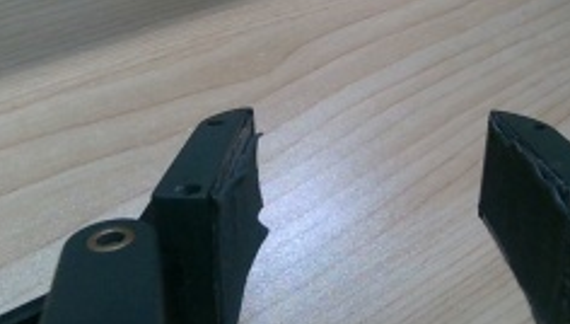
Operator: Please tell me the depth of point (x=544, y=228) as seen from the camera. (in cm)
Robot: Close to 8.2 cm.
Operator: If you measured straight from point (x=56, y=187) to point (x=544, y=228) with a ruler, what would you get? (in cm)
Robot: 12.1 cm
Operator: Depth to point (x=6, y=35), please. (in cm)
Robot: It's 16.8 cm away.
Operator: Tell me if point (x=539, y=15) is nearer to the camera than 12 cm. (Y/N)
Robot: N.
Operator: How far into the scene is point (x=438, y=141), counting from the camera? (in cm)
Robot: 17.3 cm or so.
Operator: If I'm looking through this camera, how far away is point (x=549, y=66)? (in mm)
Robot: Roughly 202 mm from the viewpoint.
